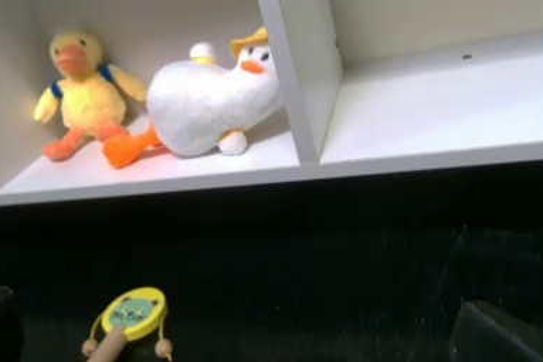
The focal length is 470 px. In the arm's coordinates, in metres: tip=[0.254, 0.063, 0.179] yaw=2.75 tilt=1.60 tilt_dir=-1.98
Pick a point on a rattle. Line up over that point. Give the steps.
Rattle: pixel (121, 332)
Spot straight below the gripper: below the picture
Gap right in the picture ≈ -0.138 m
Gap up in the picture ≈ 0.164 m
Picture right, in the arm's axes = (cos(yaw), sin(yaw)) = (cos(2.75), sin(2.75)) = (-0.924, 0.382)
Picture up, in the arm's axes = (-sin(yaw), cos(yaw)) = (-0.382, -0.924)
Move = gap right × picture right + gap up × picture up = -0.138 × (-0.924, 0.382) + 0.164 × (-0.382, -0.924) = (0.065, -0.204) m
New position = tip + move = (0.254, 0.063) + (0.065, -0.204) = (0.319, -0.141) m
Length of the move = √(0.065² + (-0.204)²) = 0.214 m
Lined up already (within 0.02 m)? 0.214 ≥ 0.02, so no
